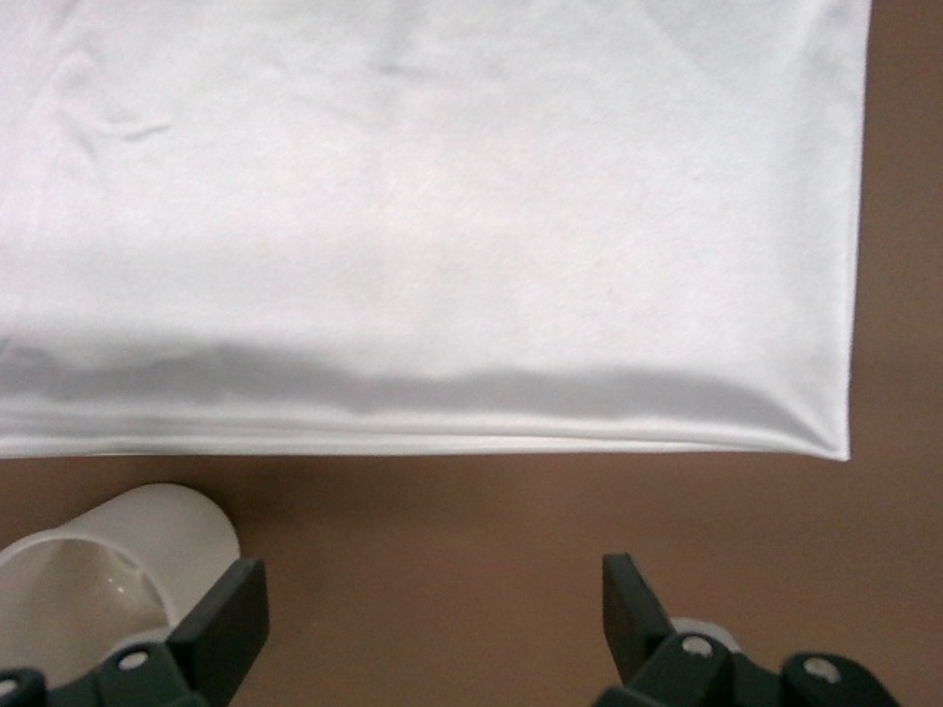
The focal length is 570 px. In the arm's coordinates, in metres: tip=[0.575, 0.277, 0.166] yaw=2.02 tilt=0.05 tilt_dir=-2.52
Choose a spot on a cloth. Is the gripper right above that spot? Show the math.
Cloth: at (345, 227)
Spot straight below the gripper: (455, 446)
Error right in the image ≈ -0.059 m
Error up in the image ≈ 0.120 m
Image right, in the arm's axes = (cos(yaw), sin(yaw)) = (cos(2.02), sin(2.02)) = (-0.434, 0.901)
Image up, in the arm's axes = (-sin(yaw), cos(yaw)) = (-0.901, -0.434)
Move = error right × image right + error up × image up = -0.059 × (-0.434, 0.901) + 0.120 × (-0.901, -0.434) = (-0.083, -0.105) m
New position = tip + move = (0.575, 0.277) + (-0.083, -0.105) = (0.492, 0.172) m
Distance to move = √((-0.083)² + (-0.105)²) = 0.134 m
Lined up (within 0.02 m)? 0.134 ≥ 0.02, so no
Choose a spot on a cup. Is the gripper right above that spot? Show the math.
Cup: at (106, 581)
Spot straight below the gripper: (455, 446)
Error right in the image ≈ -0.194 m
Error up in the image ≈ -0.073 m
Image right, in the arm's axes = (cos(yaw), sin(yaw)) = (cos(2.02), sin(2.02)) = (-0.434, 0.901)
Image up, in the arm's axes = (-sin(yaw), cos(yaw)) = (-0.901, -0.434)
Move = error right × image right + error up × image up = -0.194 × (-0.434, 0.901) + (-0.073) × (-0.901, -0.434) = (0.150, -0.143) m
New position = tip + move = (0.575, 0.277) + (0.150, -0.143) = (0.725, 0.134) m
Distance to move = √(0.150² + (-0.143)²) = 0.207 m
Lined up (within 0.02 m)? 0.207 ≥ 0.02, so no
